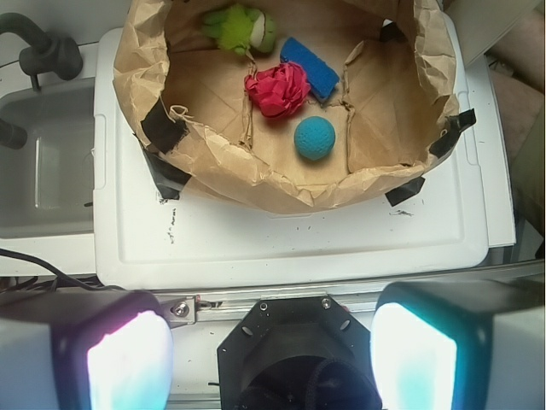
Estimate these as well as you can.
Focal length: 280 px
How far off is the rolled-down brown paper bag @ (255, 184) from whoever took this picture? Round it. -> 17 cm
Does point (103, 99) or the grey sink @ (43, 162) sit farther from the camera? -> the grey sink @ (43, 162)
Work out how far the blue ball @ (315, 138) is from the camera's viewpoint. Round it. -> 27 cm
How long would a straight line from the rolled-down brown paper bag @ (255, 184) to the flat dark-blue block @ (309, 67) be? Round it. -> 18 cm
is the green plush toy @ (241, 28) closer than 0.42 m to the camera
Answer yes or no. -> yes
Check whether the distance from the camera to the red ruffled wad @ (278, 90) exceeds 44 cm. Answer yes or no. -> no
